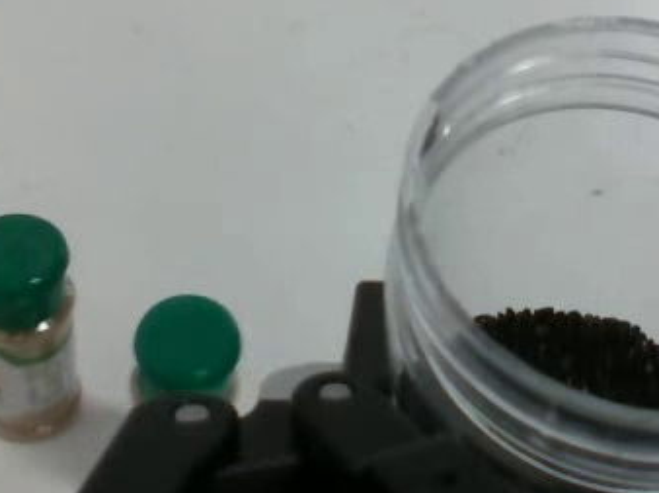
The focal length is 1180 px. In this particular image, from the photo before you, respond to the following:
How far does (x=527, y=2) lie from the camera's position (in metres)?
0.704

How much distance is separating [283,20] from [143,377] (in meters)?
0.320

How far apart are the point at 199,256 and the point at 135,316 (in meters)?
0.044

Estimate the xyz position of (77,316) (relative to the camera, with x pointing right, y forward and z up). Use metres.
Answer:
(-0.111, 0.526, -0.031)

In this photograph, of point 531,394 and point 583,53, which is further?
point 583,53

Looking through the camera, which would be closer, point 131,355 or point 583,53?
point 583,53

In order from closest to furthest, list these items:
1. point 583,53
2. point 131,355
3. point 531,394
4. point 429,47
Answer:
point 531,394, point 583,53, point 131,355, point 429,47

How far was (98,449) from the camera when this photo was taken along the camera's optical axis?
487 millimetres

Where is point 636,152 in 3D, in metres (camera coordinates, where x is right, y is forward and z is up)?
(0.049, 0.186, 0.015)

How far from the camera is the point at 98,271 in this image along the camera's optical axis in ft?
1.779

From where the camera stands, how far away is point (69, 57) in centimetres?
62.9

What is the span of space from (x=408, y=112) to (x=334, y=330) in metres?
0.152

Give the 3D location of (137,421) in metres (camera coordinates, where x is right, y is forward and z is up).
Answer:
(-0.022, 0.139, -0.020)

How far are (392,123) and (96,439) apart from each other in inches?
9.28

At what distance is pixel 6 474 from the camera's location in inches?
18.74

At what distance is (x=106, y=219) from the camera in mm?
562

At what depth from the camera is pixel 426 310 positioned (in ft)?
0.491

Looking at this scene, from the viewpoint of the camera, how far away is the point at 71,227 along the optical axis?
21.94 inches

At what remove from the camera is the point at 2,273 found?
1.349 feet

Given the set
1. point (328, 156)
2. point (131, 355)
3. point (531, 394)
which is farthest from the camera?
point (328, 156)

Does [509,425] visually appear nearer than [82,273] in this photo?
Yes

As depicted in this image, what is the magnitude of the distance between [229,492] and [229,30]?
54.4 cm

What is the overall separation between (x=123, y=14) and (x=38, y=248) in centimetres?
26.9
